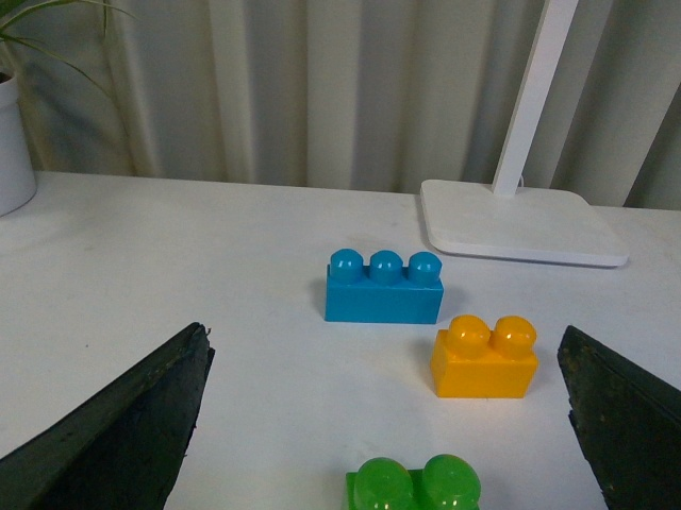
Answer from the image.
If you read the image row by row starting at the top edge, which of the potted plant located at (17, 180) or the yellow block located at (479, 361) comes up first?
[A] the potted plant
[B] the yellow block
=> [A] the potted plant
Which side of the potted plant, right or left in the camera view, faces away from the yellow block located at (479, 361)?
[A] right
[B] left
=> [B] left
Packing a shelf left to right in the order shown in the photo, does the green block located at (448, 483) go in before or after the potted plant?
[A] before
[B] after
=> [B] after
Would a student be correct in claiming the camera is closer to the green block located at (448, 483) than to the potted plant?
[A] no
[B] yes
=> [B] yes
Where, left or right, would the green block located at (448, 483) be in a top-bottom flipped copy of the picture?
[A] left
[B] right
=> [B] right
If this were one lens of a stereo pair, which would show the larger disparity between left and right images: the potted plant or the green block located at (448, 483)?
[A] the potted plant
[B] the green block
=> [B] the green block
